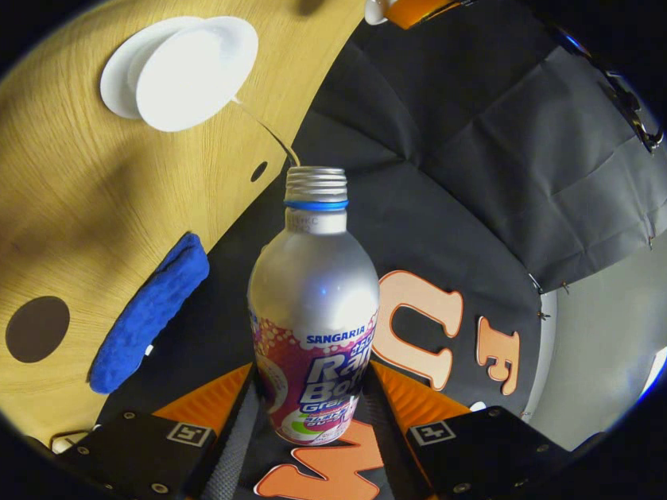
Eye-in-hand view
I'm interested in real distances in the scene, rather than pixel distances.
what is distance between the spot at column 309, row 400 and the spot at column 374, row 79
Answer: 807mm.
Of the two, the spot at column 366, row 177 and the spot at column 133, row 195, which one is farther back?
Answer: The spot at column 366, row 177.
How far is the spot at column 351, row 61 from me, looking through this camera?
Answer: 561mm.
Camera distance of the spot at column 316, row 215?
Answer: 94mm.
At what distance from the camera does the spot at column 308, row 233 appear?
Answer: 96mm.
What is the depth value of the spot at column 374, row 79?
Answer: 577mm.
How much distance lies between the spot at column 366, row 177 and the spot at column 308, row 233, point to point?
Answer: 584mm.
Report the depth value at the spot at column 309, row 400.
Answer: 102mm.
